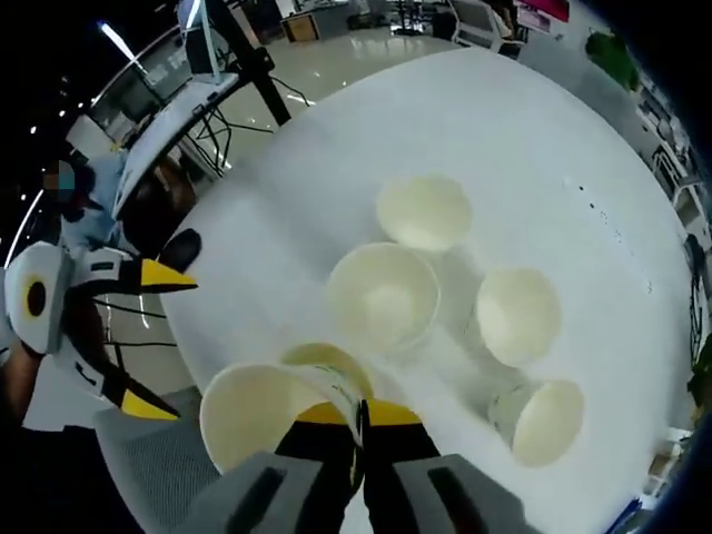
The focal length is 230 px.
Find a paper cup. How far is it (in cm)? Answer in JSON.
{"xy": [398, 300], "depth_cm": 22.5}
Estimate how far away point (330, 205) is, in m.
0.269
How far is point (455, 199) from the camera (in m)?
0.159
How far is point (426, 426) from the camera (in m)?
0.188
